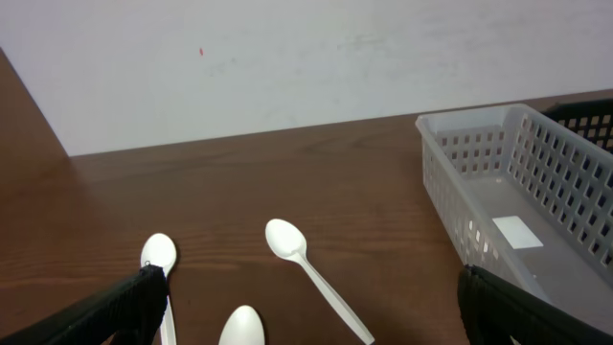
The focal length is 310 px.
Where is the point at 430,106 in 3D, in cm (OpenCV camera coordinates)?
(22.6, -12.3, 57.5)

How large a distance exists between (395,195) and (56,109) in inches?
25.24

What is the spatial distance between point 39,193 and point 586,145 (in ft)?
2.425

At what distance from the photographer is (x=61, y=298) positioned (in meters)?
0.317

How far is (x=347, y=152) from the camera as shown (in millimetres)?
499

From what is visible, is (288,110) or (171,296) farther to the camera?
(288,110)

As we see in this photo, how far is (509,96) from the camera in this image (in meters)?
0.562

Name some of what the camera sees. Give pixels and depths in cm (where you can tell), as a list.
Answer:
- clear basket [522,192]
- white wall [287,57]: 52.9 cm

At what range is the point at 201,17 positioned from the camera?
49.7cm

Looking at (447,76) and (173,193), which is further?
(447,76)

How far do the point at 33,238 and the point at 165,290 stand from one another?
0.456m

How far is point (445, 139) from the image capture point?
1.216 ft

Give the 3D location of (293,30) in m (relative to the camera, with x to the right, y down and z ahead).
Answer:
(-0.024, -0.232, 0.504)

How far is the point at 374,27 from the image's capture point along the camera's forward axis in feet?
1.644

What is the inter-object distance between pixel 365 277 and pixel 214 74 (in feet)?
1.417

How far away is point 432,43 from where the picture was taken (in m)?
0.513

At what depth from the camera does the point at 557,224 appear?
0.303 metres

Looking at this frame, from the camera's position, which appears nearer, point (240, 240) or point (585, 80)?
point (240, 240)
